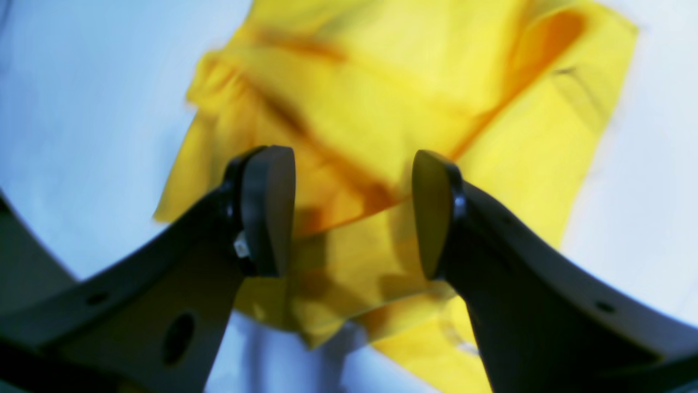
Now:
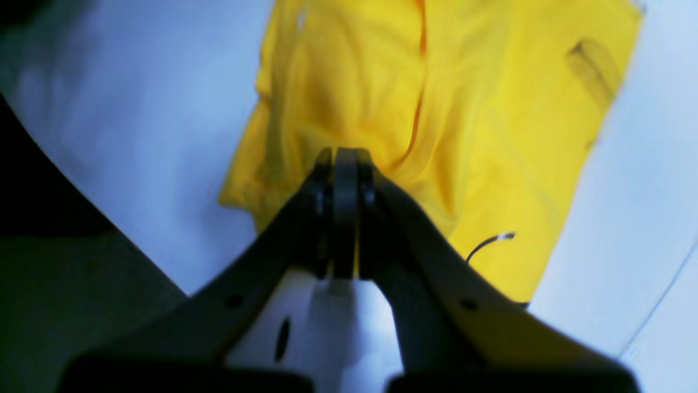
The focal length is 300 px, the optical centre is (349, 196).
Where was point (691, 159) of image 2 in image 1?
[685, 193]
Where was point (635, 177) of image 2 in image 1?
[623, 212]
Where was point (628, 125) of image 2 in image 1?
[620, 153]
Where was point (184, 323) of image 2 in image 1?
on the gripper
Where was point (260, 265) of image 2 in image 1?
on the gripper
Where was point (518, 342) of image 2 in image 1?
on the gripper
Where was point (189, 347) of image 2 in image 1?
on the gripper
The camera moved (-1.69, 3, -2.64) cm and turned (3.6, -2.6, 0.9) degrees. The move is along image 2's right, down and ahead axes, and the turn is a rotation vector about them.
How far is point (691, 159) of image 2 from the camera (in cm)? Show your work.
In image 1: (685, 193)
Lens distortion: too large to triangulate
Estimated depth ≈ 19.1 cm
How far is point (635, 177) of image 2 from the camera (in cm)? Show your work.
In image 1: (623, 212)
Lens distortion: small
Without the rotation = (623, 212) rotated by (-3.6, 2.6, -0.9) degrees = (651, 227)
Parallax in y = 227 - 177 = 50 px
Pixels from centre = 227 - 196 = 31 px
Depth = (focal length · move down - pixels from centre · move ahead) / parallax = (300 · 3 - 31 · (-2.64)) / 50 = (900 - (-81.84)) / 50 = 981.84 / 50 = 19.6 cm
